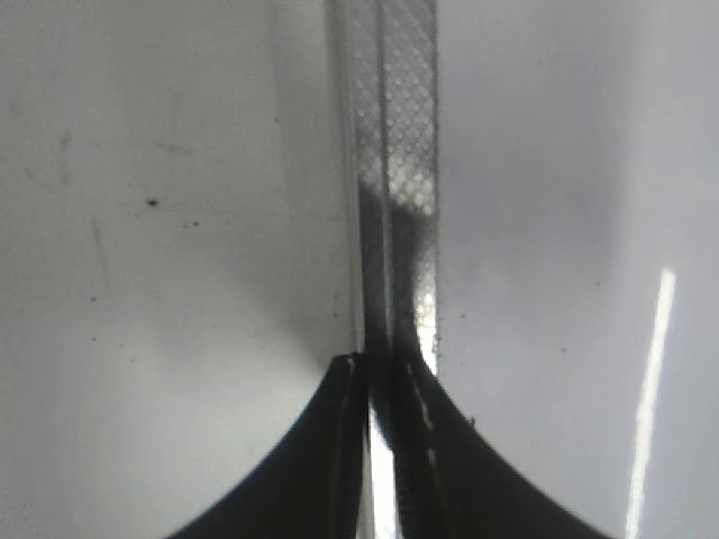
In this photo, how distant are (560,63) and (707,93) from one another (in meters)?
0.037

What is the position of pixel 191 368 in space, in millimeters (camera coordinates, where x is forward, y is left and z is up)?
(122, 37, -26)

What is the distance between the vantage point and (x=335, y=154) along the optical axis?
0.339 ft

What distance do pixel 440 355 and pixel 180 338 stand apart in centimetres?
5.7

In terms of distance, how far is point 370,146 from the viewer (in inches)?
3.94

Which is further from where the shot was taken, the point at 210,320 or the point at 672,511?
the point at 672,511

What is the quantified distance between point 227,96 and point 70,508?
10.3 centimetres

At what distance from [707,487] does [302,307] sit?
0.120 meters

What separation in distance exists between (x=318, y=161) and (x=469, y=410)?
6.5cm

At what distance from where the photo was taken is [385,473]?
0.118 meters

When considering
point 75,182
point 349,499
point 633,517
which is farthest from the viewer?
point 633,517

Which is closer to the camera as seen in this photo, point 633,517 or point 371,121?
point 371,121

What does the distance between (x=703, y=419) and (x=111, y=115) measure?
0.151 meters

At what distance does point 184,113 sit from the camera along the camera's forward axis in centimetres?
10.0

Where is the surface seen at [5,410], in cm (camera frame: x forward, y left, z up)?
(12.1, 7.7, -3.5)

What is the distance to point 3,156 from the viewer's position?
10.4cm

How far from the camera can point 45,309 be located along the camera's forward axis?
0.376 ft

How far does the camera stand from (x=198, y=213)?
10.6 cm

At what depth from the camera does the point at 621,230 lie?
0.379 ft

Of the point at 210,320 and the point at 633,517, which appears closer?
the point at 210,320

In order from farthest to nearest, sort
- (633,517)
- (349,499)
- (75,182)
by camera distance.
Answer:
(633,517), (75,182), (349,499)

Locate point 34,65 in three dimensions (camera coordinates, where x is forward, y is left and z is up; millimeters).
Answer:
(100, 58, 33)

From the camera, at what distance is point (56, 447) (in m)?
0.125
